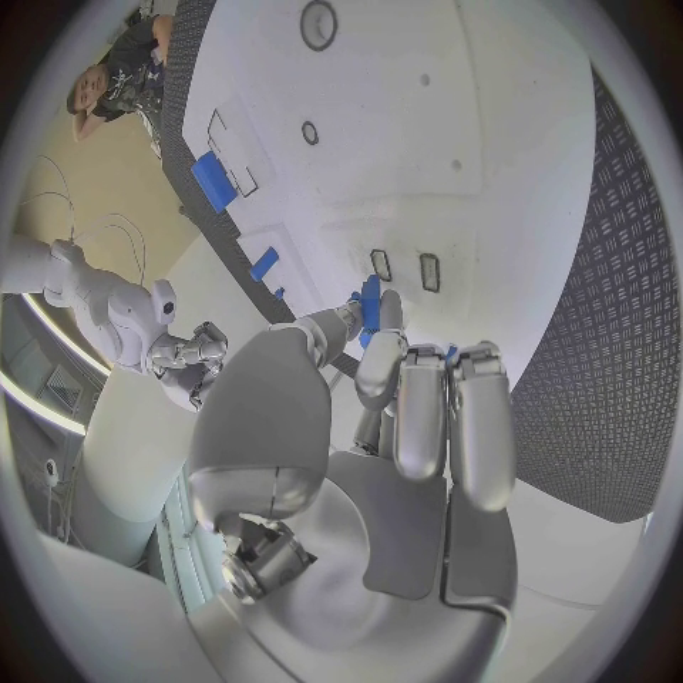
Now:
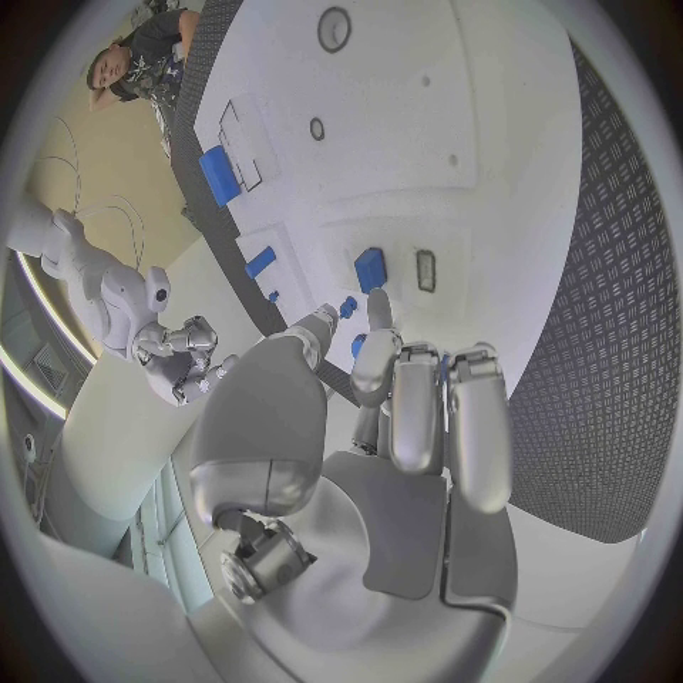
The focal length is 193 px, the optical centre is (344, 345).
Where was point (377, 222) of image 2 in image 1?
[379, 226]
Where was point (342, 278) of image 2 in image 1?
[347, 277]
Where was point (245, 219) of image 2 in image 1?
[244, 221]
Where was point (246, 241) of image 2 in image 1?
[248, 241]
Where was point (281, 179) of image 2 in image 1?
[277, 183]
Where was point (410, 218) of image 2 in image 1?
[412, 222]
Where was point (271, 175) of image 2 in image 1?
[266, 180]
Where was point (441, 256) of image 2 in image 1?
[445, 259]
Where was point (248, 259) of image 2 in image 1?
[252, 261]
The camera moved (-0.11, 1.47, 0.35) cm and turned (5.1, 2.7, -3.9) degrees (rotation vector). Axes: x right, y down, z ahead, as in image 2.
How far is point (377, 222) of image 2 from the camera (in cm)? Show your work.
Same point in image 1: (379, 226)
Lens distortion: too large to triangulate
Estimated depth ≈ 11.3 cm
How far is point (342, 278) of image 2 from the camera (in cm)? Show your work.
Same point in image 1: (347, 277)
Lens distortion: too large to triangulate
Estimated depth ≈ 17.2 cm
